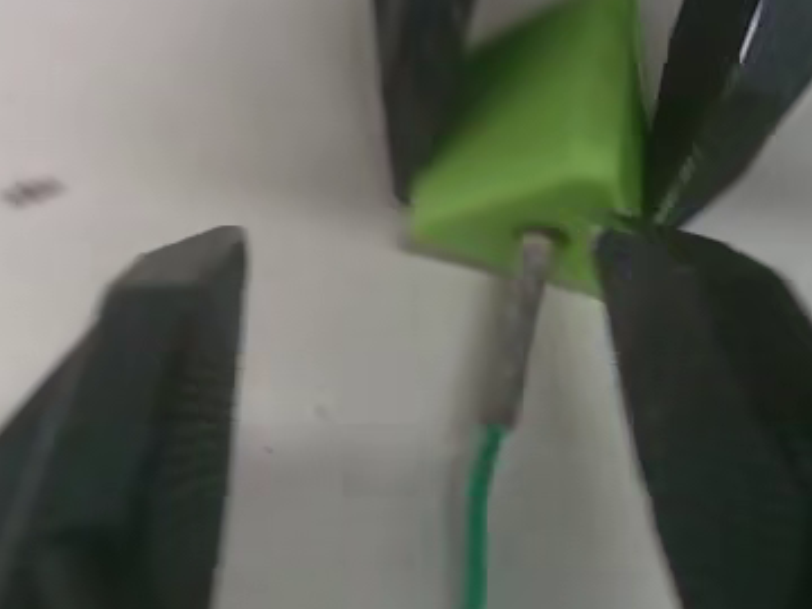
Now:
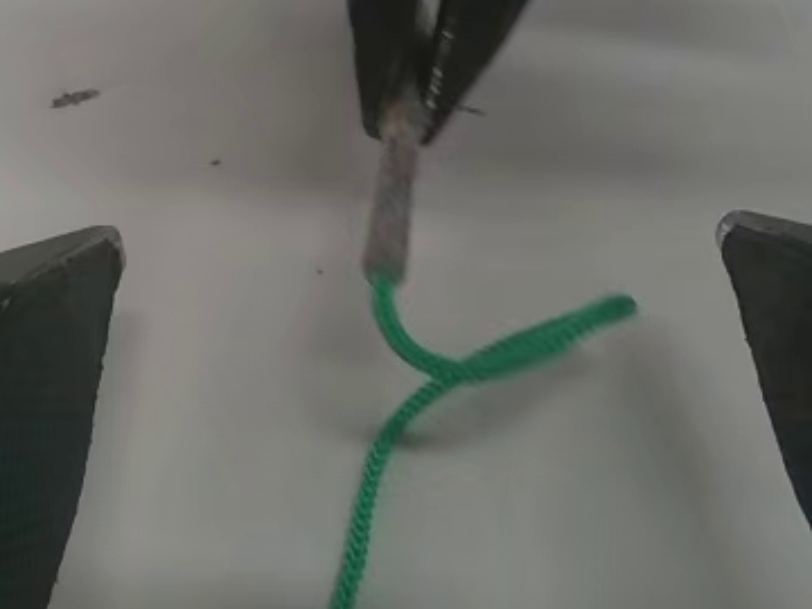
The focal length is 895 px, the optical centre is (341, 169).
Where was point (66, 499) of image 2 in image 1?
on the gripper
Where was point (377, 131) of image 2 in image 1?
moved
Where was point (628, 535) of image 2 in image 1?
out of view
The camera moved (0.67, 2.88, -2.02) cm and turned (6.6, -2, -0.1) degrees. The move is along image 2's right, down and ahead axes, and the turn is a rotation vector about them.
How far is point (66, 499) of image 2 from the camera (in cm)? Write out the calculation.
Match in image 1: it moves with the camera, so can't triangulate
Depth by eye ≈ 8.1 cm
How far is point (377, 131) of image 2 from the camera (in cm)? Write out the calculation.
Match in image 1: it moved, so can't triangulate
Depth by eye ≈ 11.8 cm
